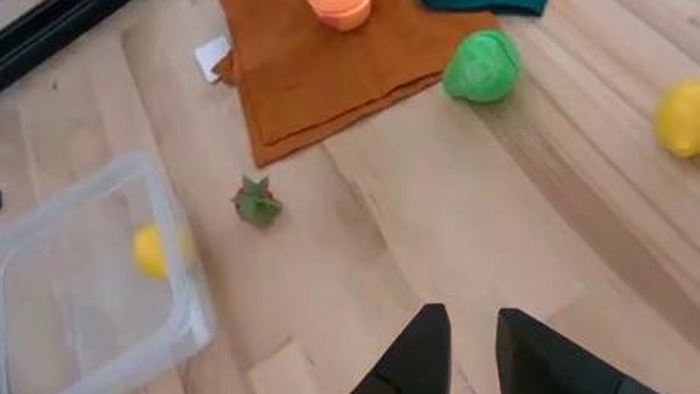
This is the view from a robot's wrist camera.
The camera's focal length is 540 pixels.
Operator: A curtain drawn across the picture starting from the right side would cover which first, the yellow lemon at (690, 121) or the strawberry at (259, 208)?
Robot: the yellow lemon
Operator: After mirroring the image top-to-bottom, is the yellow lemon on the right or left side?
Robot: right
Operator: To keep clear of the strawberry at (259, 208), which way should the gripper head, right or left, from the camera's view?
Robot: right
